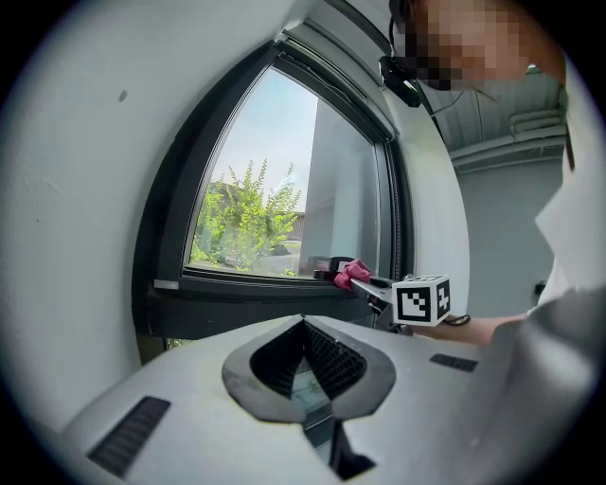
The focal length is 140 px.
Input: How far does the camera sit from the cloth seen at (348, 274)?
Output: 31.5 centimetres
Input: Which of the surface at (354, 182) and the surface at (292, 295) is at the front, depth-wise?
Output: The surface at (292, 295)
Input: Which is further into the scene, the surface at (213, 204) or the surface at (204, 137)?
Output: The surface at (213, 204)
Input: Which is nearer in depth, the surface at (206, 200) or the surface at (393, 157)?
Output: The surface at (206, 200)
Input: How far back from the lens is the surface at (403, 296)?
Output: 17.7 centimetres
